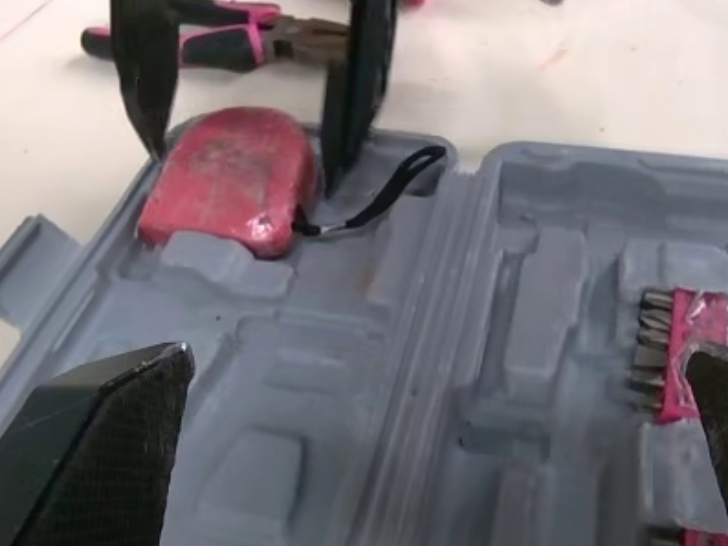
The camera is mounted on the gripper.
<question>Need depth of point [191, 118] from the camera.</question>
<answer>30.8 centimetres</answer>
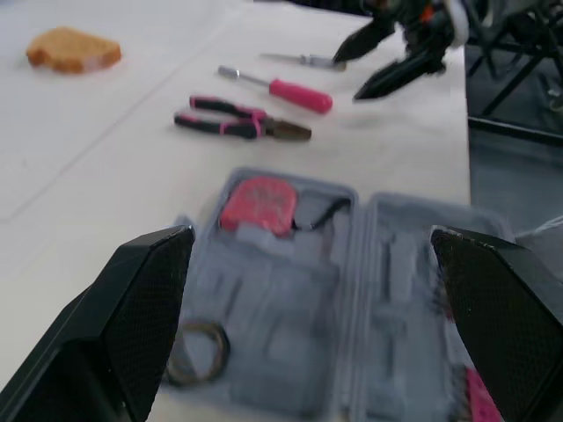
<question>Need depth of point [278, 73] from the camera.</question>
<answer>48.4 centimetres</answer>
